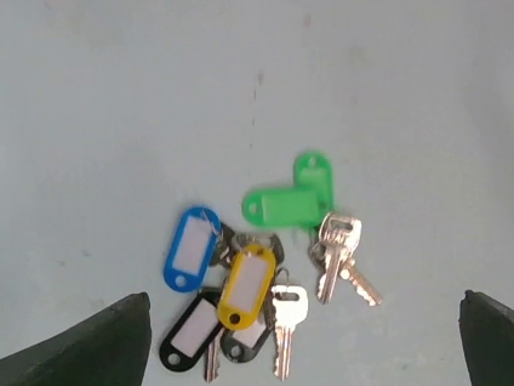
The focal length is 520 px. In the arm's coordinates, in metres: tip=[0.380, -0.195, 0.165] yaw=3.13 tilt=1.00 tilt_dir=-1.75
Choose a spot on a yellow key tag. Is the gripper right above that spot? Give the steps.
Yellow key tag: pixel (252, 271)
Spot straight below the gripper: (246, 305)
Offset right in the image ≈ 0.004 m
Offset up in the image ≈ 0.019 m
Image right, in the arm's axes = (cos(yaw), sin(yaw)) = (cos(3.13), sin(3.13)) = (-1.000, 0.012)
Image up, in the arm's axes = (-sin(yaw), cos(yaw)) = (-0.012, -1.000)
Move = offset right × image right + offset up × image up = 0.004 × (-1.000, 0.012) + 0.019 × (-0.012, -1.000) = (-0.004, -0.019) m
New position = tip + move = (0.380, -0.195) + (-0.004, -0.019) = (0.376, -0.214) m
Length of the move = √((-0.004)² + (-0.019)²) = 0.019 m
Lined up (within 0.02 m)? 0.019 < 0.02, so yes
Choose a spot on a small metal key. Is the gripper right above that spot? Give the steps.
Small metal key: pixel (287, 295)
Spot straight below the gripper: (246, 305)
Offset right in the image ≈ 0.025 m
Offset up in the image ≈ 0.005 m
Image right, in the arm's axes = (cos(yaw), sin(yaw)) = (cos(3.13), sin(3.13)) = (-1.000, 0.012)
Image up, in the arm's axes = (-sin(yaw), cos(yaw)) = (-0.012, -1.000)
Move = offset right × image right + offset up × image up = 0.025 × (-1.000, 0.012) + 0.005 × (-0.012, -1.000) = (-0.025, -0.005) m
New position = tip + move = (0.380, -0.195) + (-0.025, -0.005) = (0.355, -0.200) m
Length of the move = √((-0.025)² + (-0.005)²) = 0.025 m
Lined up (within 0.02 m)? 0.025 ≥ 0.02, so no
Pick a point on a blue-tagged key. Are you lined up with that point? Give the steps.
Blue-tagged key: pixel (199, 228)
Spot straight below the gripper: (246, 305)
Offset right in the image ≈ -0.025 m
Offset up in the image ≈ 0.042 m
Image right, in the arm's axes = (cos(yaw), sin(yaw)) = (cos(3.13), sin(3.13)) = (-1.000, 0.012)
Image up, in the arm's axes = (-sin(yaw), cos(yaw)) = (-0.012, -1.000)
Move = offset right × image right + offset up × image up = -0.025 × (-1.000, 0.012) + 0.042 × (-0.012, -1.000) = (0.024, -0.042) m
New position = tip + move = (0.380, -0.195) + (0.024, -0.042) = (0.404, -0.237) m
Length of the move = √(0.024² + (-0.042)²) = 0.048 m
Lined up (within 0.02 m)? 0.048 ≥ 0.02, so no
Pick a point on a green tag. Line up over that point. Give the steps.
Green tag: pixel (277, 205)
Spot straight below the gripper: (246, 305)
Offset right in the image ≈ 0.018 m
Offset up in the image ≈ 0.056 m
Image right, in the arm's axes = (cos(yaw), sin(yaw)) = (cos(3.13), sin(3.13)) = (-1.000, 0.012)
Image up, in the arm's axes = (-sin(yaw), cos(yaw)) = (-0.012, -1.000)
Move = offset right × image right + offset up × image up = 0.018 × (-1.000, 0.012) + 0.056 × (-0.012, -1.000) = (-0.019, -0.056) m
New position = tip + move = (0.380, -0.195) + (-0.019, -0.056) = (0.361, -0.251) m
Length of the move = √((-0.019)² + (-0.056)²) = 0.059 m
Lined up before moving (within 0.02 m)? 0.059 ≥ 0.02, so no
